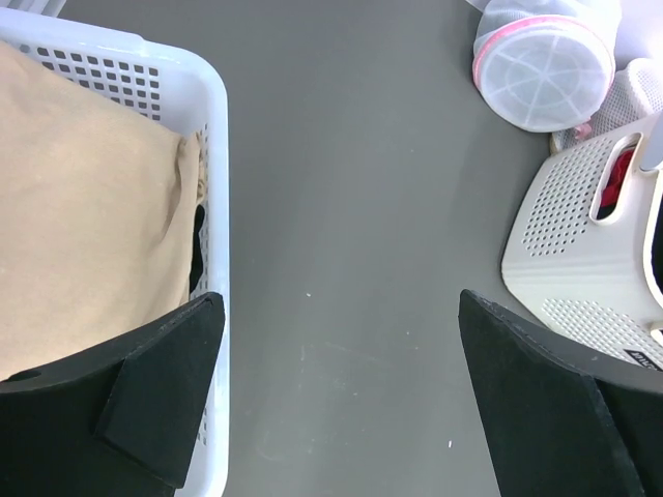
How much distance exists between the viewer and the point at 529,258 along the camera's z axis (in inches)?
19.23

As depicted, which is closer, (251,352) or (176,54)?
(176,54)

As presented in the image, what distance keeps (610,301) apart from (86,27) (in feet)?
1.725

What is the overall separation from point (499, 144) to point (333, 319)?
1.139 ft

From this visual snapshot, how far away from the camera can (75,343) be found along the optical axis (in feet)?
0.880

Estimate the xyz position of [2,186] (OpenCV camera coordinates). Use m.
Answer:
(-0.211, -0.039, 0.253)

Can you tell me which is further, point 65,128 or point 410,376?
point 410,376

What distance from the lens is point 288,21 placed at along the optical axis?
46.3cm

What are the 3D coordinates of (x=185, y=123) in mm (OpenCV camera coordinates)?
(-125, -104, 333)

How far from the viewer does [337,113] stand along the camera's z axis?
473 millimetres

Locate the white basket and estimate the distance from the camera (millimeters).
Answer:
[156, 78], 317 millimeters

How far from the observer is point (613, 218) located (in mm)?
396

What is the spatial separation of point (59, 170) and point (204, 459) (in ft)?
0.727

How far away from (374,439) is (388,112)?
1.260 ft

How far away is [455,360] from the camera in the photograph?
1.626ft

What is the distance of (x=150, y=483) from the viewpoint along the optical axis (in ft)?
0.308

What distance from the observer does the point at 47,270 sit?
0.263 metres

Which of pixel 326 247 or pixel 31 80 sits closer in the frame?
pixel 31 80
